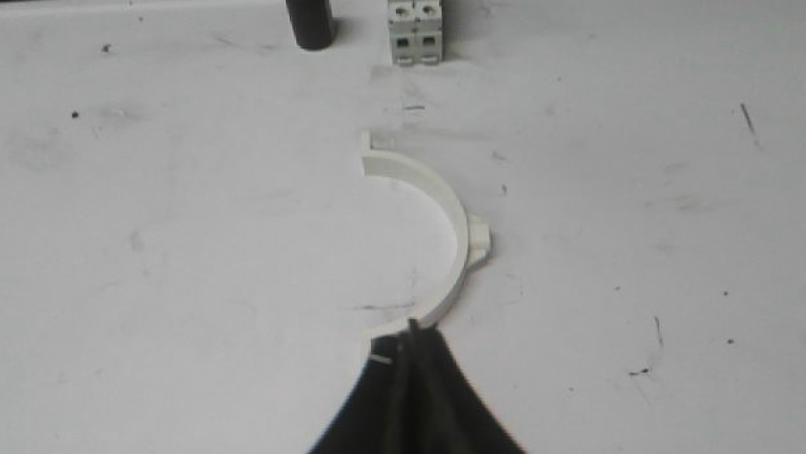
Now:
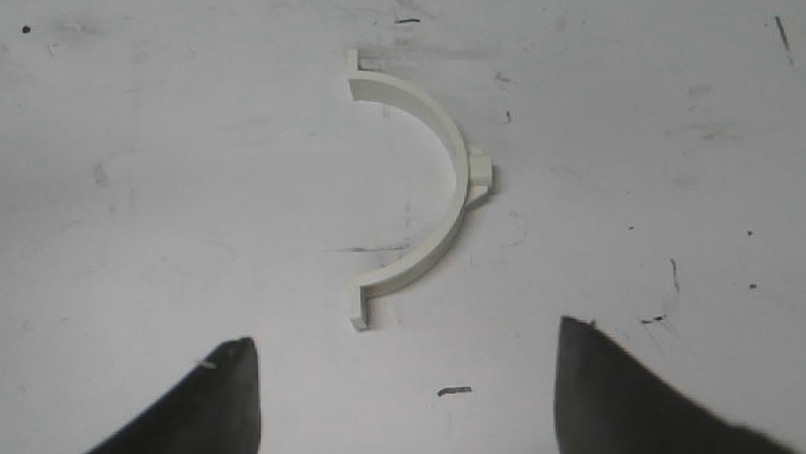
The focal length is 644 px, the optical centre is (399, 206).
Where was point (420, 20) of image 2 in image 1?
[424, 107]
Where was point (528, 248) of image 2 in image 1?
[524, 307]
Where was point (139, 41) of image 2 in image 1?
[176, 125]
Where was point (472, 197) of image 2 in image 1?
[472, 260]
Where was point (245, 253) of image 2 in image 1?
[265, 311]
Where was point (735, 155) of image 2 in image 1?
[709, 224]
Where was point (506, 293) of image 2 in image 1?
[504, 347]
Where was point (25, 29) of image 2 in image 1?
[74, 114]
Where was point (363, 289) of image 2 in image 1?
[374, 341]
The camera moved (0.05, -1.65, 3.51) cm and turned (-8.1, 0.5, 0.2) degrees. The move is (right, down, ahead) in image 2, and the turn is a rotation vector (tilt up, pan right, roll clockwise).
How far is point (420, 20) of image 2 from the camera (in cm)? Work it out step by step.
In image 1: (424, 107)
Lens distortion: small
Without the rotation = (424, 107) rotated by (8.1, -0.5, -0.2) degrees = (419, 11)
Shift in y = 11 − 20 = -9 px, too small to triangulate
Depth by eye ≈ 38.3 cm
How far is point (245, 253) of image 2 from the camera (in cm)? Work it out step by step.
In image 1: (265, 311)
Lens distortion: small
Without the rotation = (265, 311) rotated by (8.1, -0.5, -0.2) degrees = (261, 220)
Shift in y = 220 − 253 = -33 px
Pixels from centre = 220 − 206 = 14 px
Depth = (focal length × move down − pixels from centre × move ahead) / shift = (644 × (-1.65) − 14 × 3.51) / (-33) = (-1062.6 − 49.14) / (-33) = -1111.74 / (-33) = 33.7 cm
